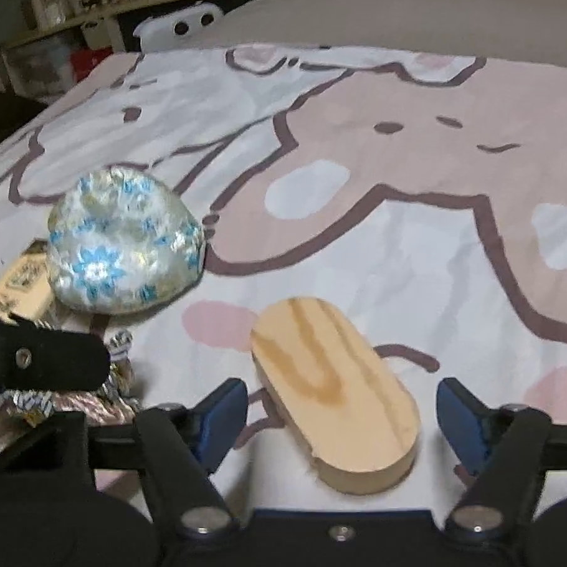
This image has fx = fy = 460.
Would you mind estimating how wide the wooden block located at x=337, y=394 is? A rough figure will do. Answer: Approximately 4 centimeters.
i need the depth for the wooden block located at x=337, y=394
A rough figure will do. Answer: 17 centimeters.
